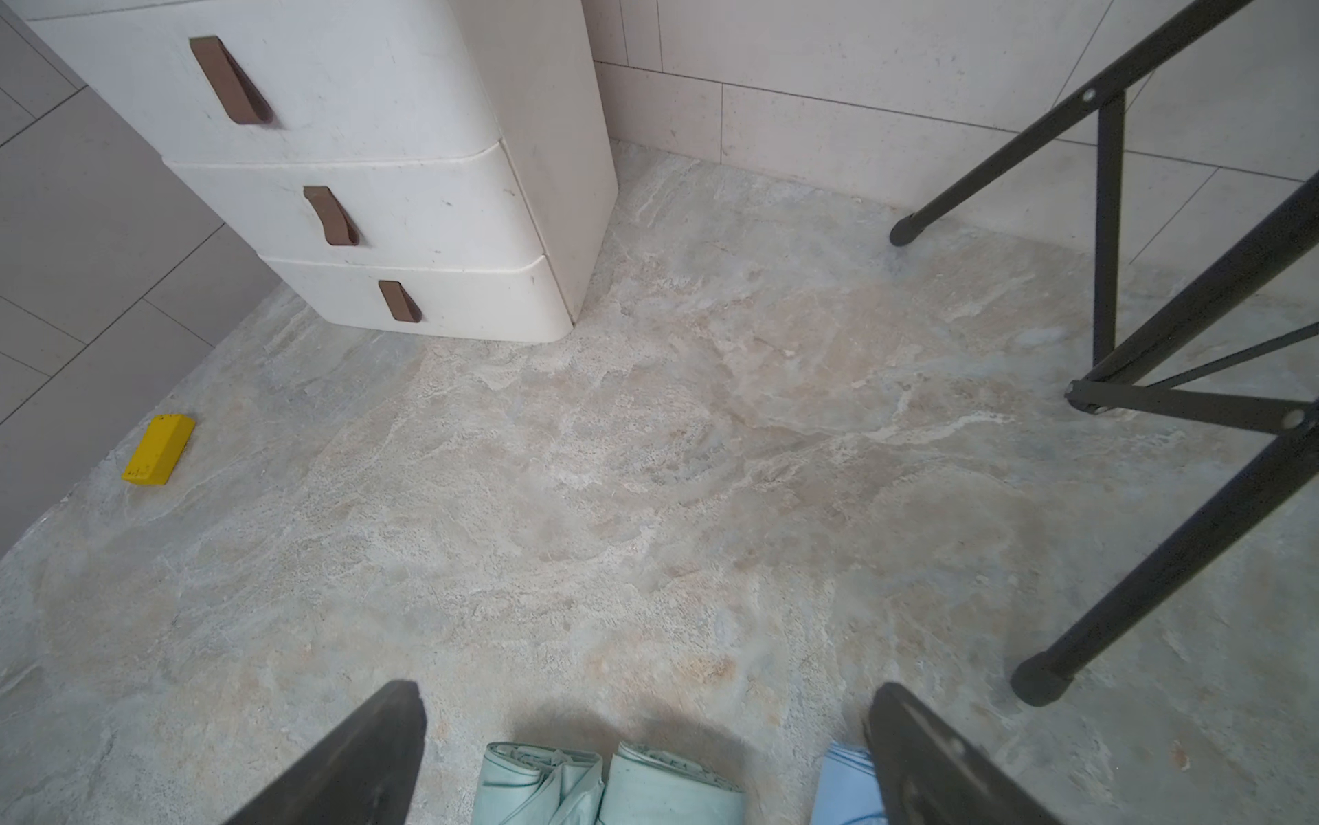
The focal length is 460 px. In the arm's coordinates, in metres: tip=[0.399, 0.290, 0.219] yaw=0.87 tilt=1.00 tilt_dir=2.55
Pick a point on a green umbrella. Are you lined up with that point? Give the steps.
Green umbrella: pixel (543, 786)
Where the gripper would land if lowered straight down: (698, 717)
Offset right in the picture ~ -0.075 m
Offset up in the picture ~ -0.029 m
Picture right, in the arm's axes = (cos(yaw), sin(yaw)) = (cos(0.87), sin(0.87)) = (0.645, 0.764)
Picture up, in the arm's axes = (-sin(yaw), cos(yaw)) = (-0.764, 0.645)
Move = offset right * picture right + offset up * picture up = -0.075 * (0.645, 0.764) + (-0.029) * (-0.764, 0.645) = (-0.026, -0.076) m
Goal = tip + move = (0.399, 0.290) + (-0.026, -0.076) = (0.373, 0.214) m
Length of the move = sqrt((-0.026)**2 + (-0.076)**2) = 0.080 m
Lined up (within 0.02 m)? 0.080 >= 0.02, so no
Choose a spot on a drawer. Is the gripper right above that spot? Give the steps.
Drawer: pixel (437, 213)
Where the gripper would land if lowered straight down: (698, 717)
Offset right in the picture ~ -0.152 m
Offset up in the picture ~ 0.269 m
Picture right, in the arm's axes = (cos(yaw), sin(yaw)) = (cos(0.87), sin(0.87)) = (0.645, 0.764)
Picture up, in the arm's axes = (-sin(yaw), cos(yaw)) = (-0.764, 0.645)
Move = offset right * picture right + offset up * picture up = -0.152 * (0.645, 0.764) + 0.269 * (-0.764, 0.645) = (-0.304, 0.057) m
Goal = tip + move = (0.399, 0.290) + (-0.304, 0.057) = (0.095, 0.347) m
Length of the move = sqrt((-0.304)**2 + 0.057**2) = 0.309 m
Lined up (within 0.02 m)? 0.309 >= 0.02, so no
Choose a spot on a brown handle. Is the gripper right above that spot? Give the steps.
Brown handle: pixel (240, 98)
Where the gripper would land if lowered straight down: (698, 717)
Offset right in the picture ~ -0.229 m
Offset up in the picture ~ 0.276 m
Picture right, in the arm's axes = (cos(yaw), sin(yaw)) = (cos(0.87), sin(0.87)) = (0.645, 0.764)
Picture up, in the arm's axes = (-sin(yaw), cos(yaw)) = (-0.764, 0.645)
Move = offset right * picture right + offset up * picture up = -0.229 * (0.645, 0.764) + 0.276 * (-0.764, 0.645) = (-0.359, 0.003) m
Goal = tip + move = (0.399, 0.290) + (-0.359, 0.003) = (0.040, 0.293) m
Length of the move = sqrt((-0.359)**2 + 0.003**2) = 0.359 m
Lined up (within 0.02 m)? 0.359 >= 0.02, so no
